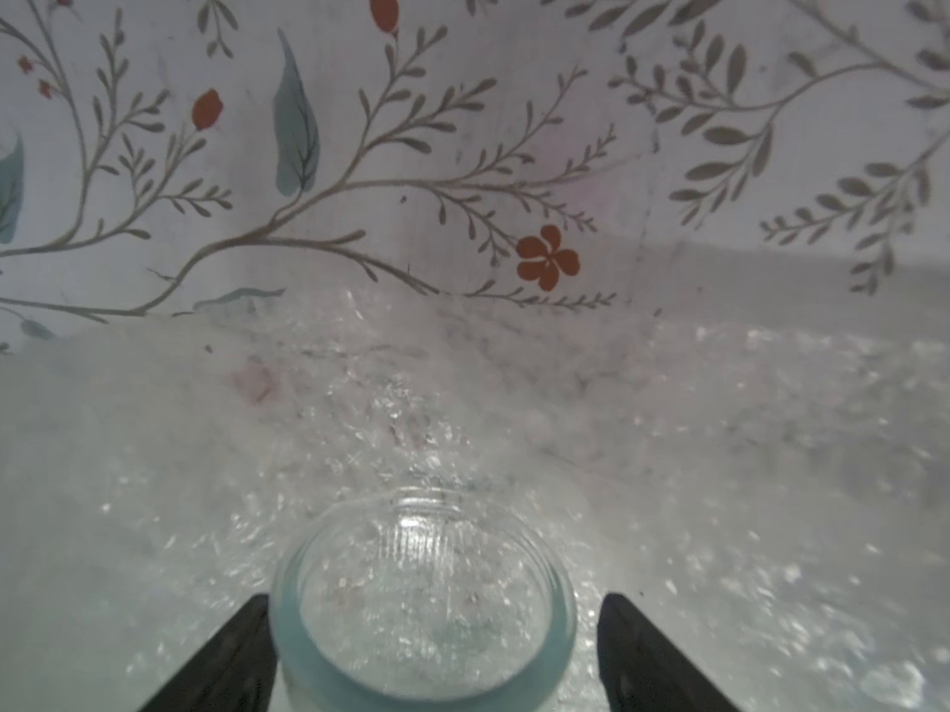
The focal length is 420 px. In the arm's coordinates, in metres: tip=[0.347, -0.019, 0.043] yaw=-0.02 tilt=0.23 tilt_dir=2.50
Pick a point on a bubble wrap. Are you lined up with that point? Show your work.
Bubble wrap: pixel (812, 494)
Going straight down, the gripper lands at: (467, 514)
Offset right in the image ≈ 0.088 m
Offset up in the image ≈ 0.017 m
Image right, in the arm's axes = (cos(yaw), sin(yaw)) = (cos(-0.02), sin(-0.02)) = (1.000, -0.020)
Image up, in the arm's axes = (-sin(yaw), cos(yaw)) = (0.020, 1.000)
Move = offset right × image right + offset up × image up = 0.088 × (1.000, -0.020) + 0.017 × (0.020, 1.000) = (0.088, 0.015) m
Goal = tip + move = (0.347, -0.019) + (0.088, 0.015) = (0.435, -0.004) m
Length of the move = √(0.088² + 0.015²) = 0.089 m
Lined up (within 0.02 m)? 0.089 ≥ 0.02, so no
